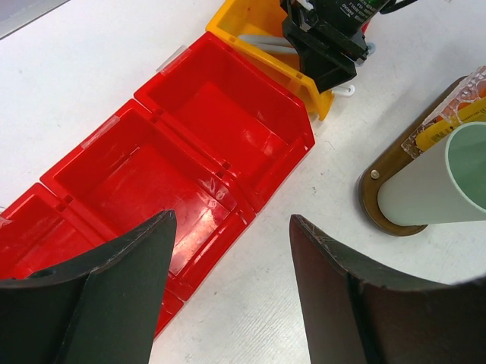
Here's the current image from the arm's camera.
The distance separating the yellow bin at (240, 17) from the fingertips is 0.365 metres.
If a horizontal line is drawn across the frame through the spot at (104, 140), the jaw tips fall below it.
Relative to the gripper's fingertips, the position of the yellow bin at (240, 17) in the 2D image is higher.
